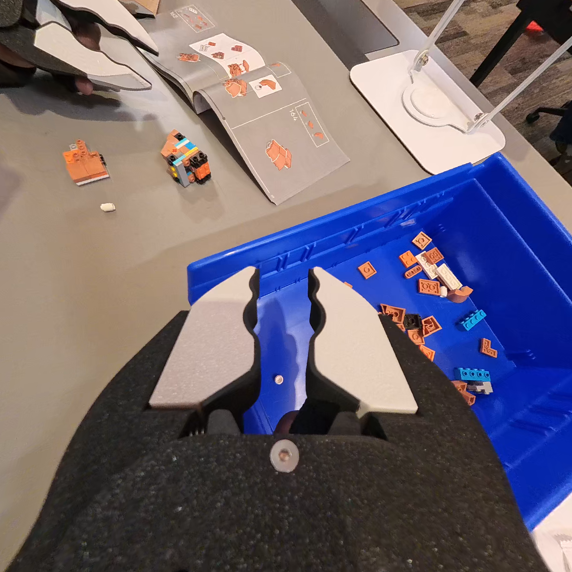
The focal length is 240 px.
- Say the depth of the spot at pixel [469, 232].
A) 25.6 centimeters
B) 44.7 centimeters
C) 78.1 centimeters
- A
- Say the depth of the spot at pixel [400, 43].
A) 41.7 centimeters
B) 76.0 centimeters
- A
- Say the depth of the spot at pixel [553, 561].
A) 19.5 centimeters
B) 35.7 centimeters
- A
